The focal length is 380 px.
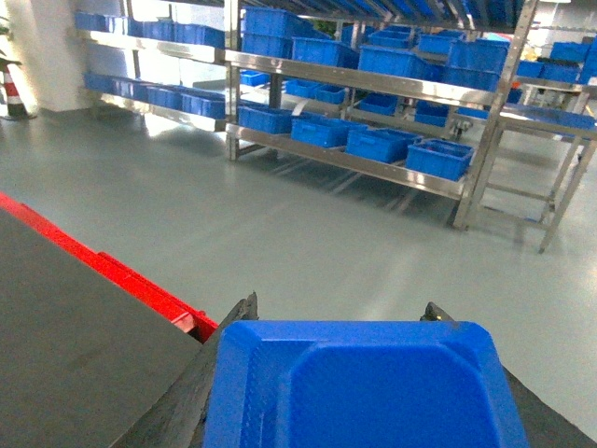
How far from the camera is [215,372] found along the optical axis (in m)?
0.067

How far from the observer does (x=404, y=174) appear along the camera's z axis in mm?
2485

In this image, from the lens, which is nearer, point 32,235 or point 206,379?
point 206,379

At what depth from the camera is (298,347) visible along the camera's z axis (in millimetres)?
62

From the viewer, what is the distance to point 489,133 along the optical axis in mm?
2248

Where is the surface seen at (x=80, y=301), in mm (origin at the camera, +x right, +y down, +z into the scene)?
(-310, 93, 517)

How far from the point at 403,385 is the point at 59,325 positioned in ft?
1.757

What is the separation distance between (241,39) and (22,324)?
2824 mm

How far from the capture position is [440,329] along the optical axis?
0.224 feet

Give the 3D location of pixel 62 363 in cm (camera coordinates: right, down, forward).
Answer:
(-27.5, 14.7, 42.4)

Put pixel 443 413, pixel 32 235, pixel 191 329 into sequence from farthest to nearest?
1. pixel 32 235
2. pixel 191 329
3. pixel 443 413

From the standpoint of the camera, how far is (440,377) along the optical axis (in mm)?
61

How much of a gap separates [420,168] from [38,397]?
2.369 m

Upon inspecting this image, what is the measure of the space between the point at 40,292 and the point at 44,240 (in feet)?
0.495

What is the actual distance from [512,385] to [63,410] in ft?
1.444

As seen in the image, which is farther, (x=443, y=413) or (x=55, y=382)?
(x=55, y=382)

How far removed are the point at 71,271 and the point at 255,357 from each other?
2.030ft

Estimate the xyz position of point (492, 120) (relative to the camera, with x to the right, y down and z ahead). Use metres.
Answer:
(1.100, -0.665, 2.209)

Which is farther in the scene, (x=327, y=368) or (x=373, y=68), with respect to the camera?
(x=373, y=68)

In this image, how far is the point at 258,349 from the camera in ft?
0.205

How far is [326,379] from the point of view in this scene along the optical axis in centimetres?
6.0

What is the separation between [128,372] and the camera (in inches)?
16.64

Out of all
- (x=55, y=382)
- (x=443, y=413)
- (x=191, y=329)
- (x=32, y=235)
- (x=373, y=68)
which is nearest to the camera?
(x=443, y=413)
